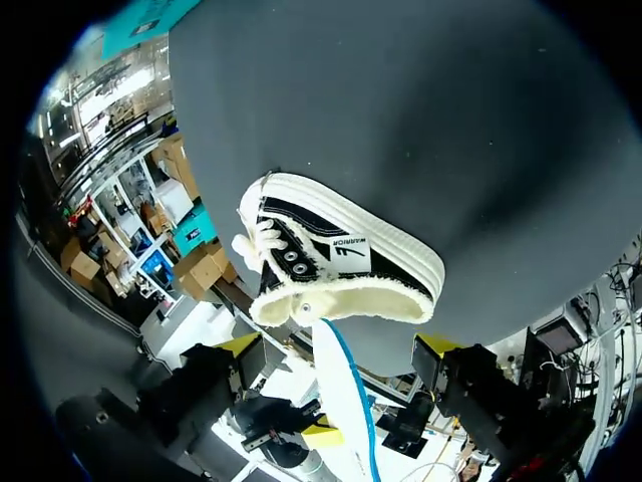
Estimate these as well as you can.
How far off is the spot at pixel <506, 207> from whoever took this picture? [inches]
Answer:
4.5 inches.
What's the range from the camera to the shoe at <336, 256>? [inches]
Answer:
7.0 inches.
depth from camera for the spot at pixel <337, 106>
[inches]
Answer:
5.5 inches.
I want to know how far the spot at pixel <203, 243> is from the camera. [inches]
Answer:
69.5 inches.
